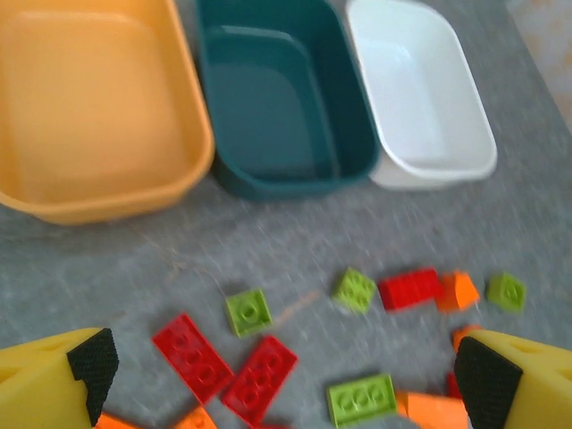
- If you stuck a marker halfway between the green square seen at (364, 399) and the red lego seen at (181, 343), which side of the marker would the green square be on, left or right?
- right
- If this image were shown on a transparent display and viewed from its back, is the green square to the right or left of the red lego seen at (181, 343)?
- left
- Using clock directions with 12 straight ahead, is the green lego seen at (507, 290) nearer 3 o'clock or 9 o'clock for someone behind the camera facing the same way?
- 3 o'clock
- Is the sign of range_to(the red lego seen at (181, 343)) minus range_to(the green lego seen at (507, 290)) positive or negative?
- negative
- To close the sideways distance to the green lego seen at (507, 290), should the arm shift right or left as seen by the wrist camera?
- right
- Discarding the one that sits higher in the picture, which of the green lego seen at (507, 290) or the green square is kept?
- the green square
